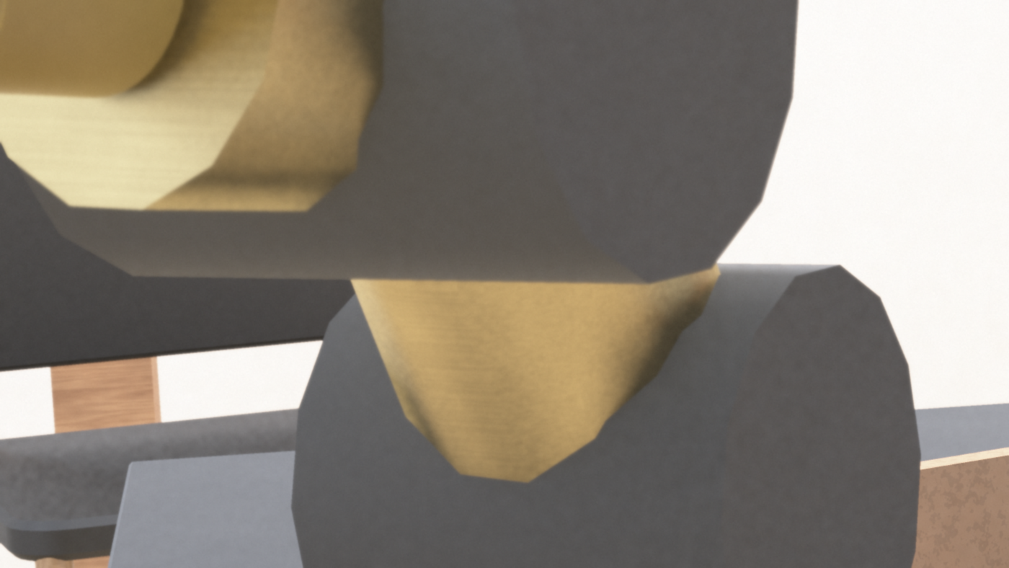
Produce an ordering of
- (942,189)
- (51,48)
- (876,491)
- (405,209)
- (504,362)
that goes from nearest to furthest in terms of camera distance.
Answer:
(51,48) < (405,209) < (504,362) < (876,491) < (942,189)

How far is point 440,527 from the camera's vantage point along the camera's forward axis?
0.725 m

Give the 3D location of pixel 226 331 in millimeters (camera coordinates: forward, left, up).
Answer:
(2770, 238, -40)

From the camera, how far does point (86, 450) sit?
104.13 inches

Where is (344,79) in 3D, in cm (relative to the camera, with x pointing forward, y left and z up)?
(52.6, 2.6, 3.3)

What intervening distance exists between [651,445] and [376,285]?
69 millimetres

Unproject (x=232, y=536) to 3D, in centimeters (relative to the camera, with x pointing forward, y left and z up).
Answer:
(149.3, 12.6, -11.7)

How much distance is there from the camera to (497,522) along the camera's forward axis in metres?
0.716

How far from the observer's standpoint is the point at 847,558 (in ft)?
2.428

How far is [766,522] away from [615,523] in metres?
0.033

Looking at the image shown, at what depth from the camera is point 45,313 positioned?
271.9cm

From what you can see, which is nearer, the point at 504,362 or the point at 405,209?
the point at 405,209

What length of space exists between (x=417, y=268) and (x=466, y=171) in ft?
0.135

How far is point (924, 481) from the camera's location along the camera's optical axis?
1.152 meters

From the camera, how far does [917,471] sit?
2.536 feet

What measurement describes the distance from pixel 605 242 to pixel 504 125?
0.030 m

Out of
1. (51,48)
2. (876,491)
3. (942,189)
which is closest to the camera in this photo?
(51,48)

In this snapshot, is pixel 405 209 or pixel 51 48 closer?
pixel 51 48

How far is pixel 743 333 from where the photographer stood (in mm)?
700

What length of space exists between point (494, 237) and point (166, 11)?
0.069 m

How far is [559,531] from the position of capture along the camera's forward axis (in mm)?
708

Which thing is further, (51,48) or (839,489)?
(839,489)

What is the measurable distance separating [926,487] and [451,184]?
2.102ft
